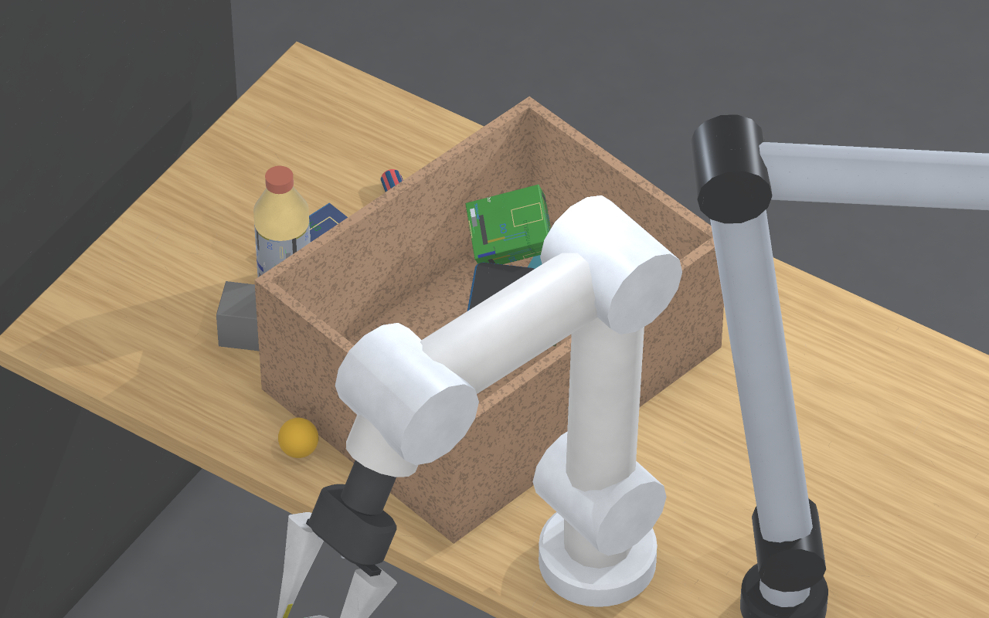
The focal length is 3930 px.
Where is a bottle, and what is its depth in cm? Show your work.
Location: (280, 220)
Edge pixels: (254, 222), (308, 219)
Size in pixels = √((308 − 254)² + (222 − 219)²) = 54 px
Real size ≈ 5.8 cm
Distance = focal length × real size ÷ size in pixels = 3930 × 5.8 ÷ 54 = 422.1 cm
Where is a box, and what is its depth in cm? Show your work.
Location: (508, 225)
Edge pixels: (471, 236), (548, 217)
Size in pixels = √((548 − 471)² + (236 − 217)²) = 79 px
Real size ≈ 8.6 cm
Distance = focal length × real size ÷ size in pixels = 3930 × 8.6 ÷ 79 = 427.8 cm
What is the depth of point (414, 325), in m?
4.277
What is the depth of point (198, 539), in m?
5.007
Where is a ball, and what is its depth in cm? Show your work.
Location: (298, 437)
Edge pixels: (278, 438), (317, 438)
Size in pixels = 317 − 278 = 39 px
Real size ≈ 4.1 cm
Distance = focal length × real size ÷ size in pixels = 3930 × 4.1 ÷ 39 = 413.2 cm
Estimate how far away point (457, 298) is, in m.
4.305
